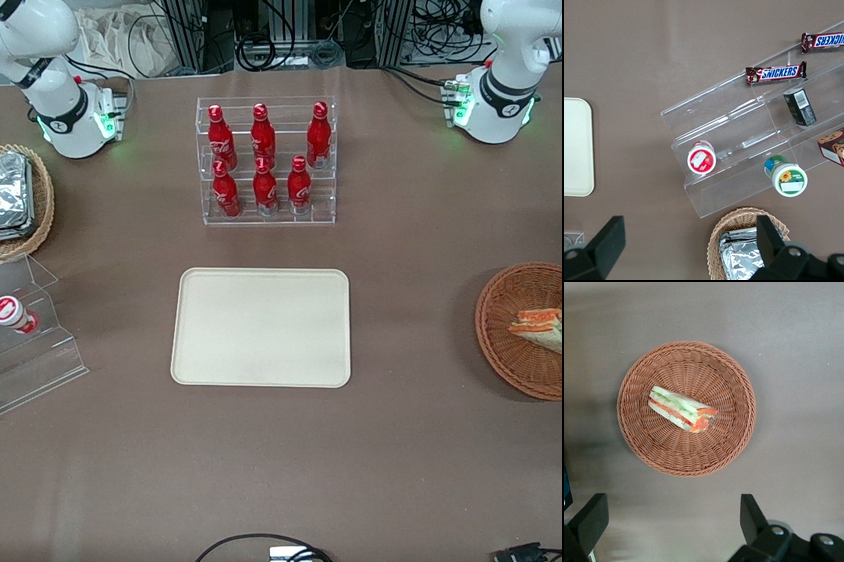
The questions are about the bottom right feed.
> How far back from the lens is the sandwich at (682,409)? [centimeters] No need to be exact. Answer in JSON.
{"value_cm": 43}
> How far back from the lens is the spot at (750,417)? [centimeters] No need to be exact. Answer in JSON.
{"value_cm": 48}
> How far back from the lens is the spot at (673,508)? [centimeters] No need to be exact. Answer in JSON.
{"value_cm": 60}
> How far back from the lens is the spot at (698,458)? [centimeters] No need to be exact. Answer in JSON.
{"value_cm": 54}
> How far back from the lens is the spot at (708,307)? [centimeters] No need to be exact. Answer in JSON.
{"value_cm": 47}
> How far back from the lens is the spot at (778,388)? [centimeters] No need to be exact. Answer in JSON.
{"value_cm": 52}
